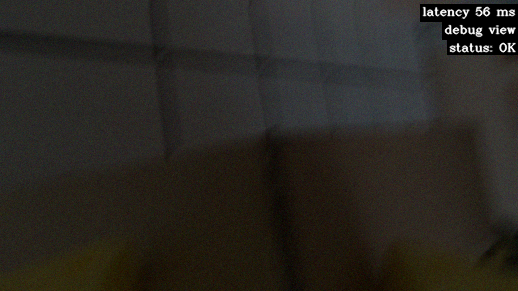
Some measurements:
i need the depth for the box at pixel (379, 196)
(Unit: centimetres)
Roughly 10.4 cm.
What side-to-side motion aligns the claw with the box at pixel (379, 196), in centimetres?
2.8 cm right.
